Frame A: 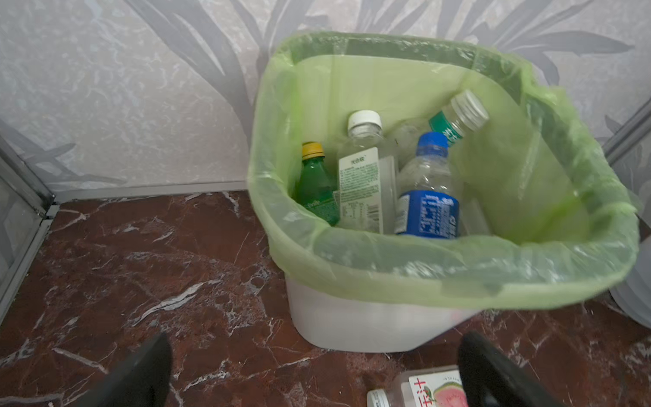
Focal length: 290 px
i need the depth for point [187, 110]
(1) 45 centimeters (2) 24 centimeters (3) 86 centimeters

(1)

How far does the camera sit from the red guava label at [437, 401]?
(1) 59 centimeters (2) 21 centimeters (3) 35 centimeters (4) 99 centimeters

(3)

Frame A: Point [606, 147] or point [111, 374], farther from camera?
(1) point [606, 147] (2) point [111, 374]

(1)

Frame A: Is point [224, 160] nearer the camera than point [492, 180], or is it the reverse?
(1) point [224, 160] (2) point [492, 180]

(2)

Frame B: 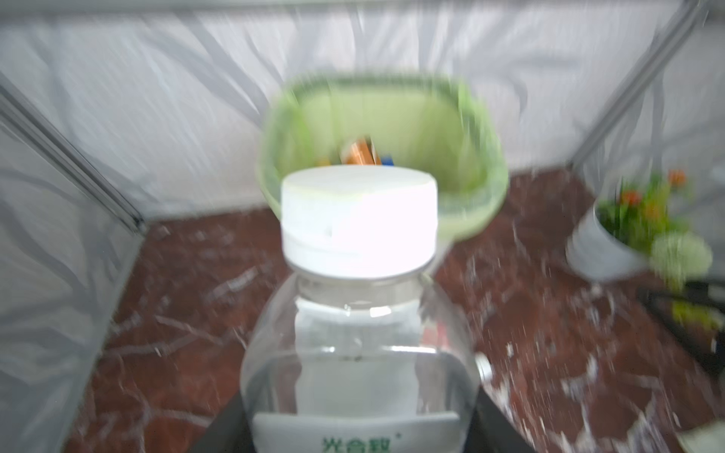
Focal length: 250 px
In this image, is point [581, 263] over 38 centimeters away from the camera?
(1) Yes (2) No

(1)

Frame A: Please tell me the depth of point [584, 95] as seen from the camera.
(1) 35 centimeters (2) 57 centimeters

(2)

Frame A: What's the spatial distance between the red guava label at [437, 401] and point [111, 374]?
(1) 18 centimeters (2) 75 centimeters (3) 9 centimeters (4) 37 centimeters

(4)

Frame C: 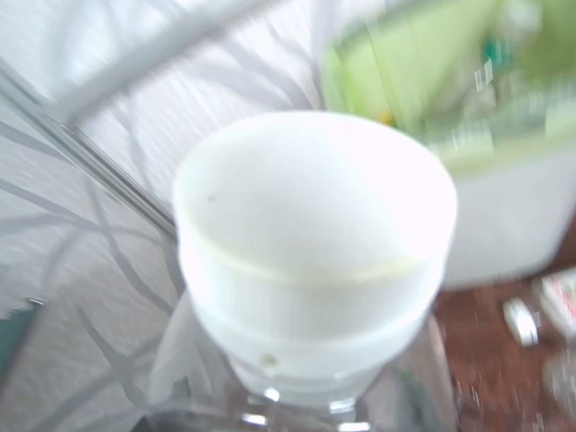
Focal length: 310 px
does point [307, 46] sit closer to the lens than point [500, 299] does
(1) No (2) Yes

(1)

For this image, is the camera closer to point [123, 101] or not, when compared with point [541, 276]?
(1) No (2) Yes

(1)

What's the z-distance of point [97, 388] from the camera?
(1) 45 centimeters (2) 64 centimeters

(1)

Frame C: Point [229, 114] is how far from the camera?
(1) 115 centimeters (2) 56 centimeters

(2)

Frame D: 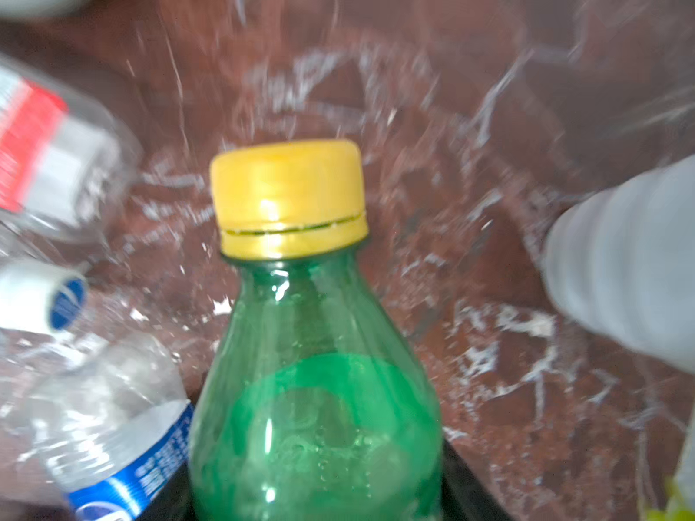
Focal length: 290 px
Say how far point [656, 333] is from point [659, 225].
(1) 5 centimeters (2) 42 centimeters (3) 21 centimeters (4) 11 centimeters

(1)

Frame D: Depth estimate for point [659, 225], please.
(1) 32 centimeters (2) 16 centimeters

(2)

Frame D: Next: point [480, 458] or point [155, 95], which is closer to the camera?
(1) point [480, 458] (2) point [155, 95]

(2)

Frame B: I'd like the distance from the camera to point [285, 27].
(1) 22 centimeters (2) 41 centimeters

(2)

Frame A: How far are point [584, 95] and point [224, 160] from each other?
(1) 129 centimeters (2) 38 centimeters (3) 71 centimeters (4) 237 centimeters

(3)

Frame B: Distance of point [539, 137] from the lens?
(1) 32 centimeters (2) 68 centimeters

(2)

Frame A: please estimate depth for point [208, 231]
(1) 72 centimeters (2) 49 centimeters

(2)

